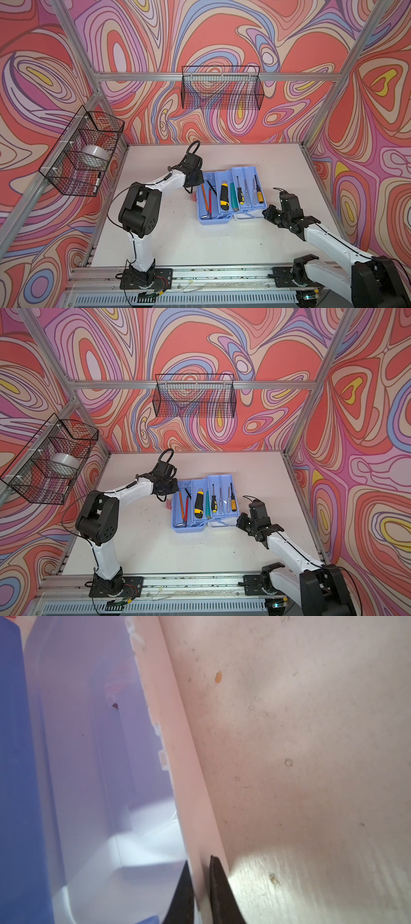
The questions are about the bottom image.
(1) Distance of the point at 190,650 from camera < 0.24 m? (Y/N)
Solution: Y
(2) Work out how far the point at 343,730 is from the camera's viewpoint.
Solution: Approximately 0.094 m
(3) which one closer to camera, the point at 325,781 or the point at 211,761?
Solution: The point at 325,781
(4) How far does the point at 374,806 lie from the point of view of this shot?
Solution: Approximately 0.089 m
